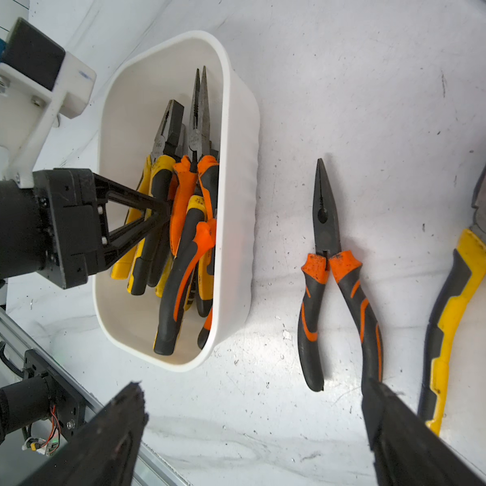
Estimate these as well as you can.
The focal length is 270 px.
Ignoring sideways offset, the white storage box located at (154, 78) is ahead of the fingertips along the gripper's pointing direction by 23 cm.
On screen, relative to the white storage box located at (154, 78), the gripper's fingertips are lower.
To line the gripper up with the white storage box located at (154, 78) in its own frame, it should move 10 cm left and 10 cm up.
